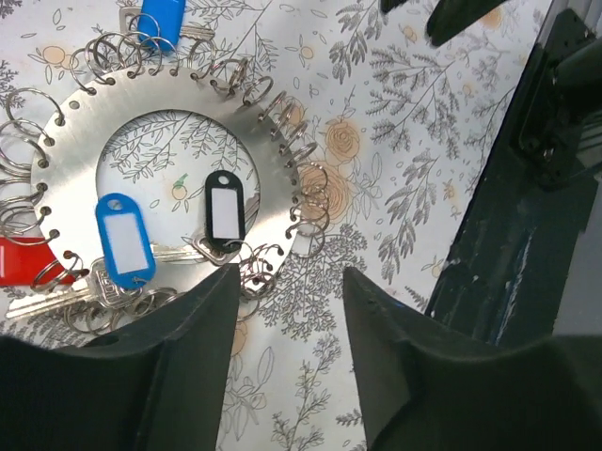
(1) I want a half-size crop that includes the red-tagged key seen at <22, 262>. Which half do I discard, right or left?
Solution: Right.
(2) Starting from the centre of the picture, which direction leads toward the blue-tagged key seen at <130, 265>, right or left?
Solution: Left.
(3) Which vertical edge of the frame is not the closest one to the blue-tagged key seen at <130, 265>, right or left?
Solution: Right.
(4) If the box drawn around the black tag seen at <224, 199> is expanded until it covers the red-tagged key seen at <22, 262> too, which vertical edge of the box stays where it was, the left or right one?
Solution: Right.
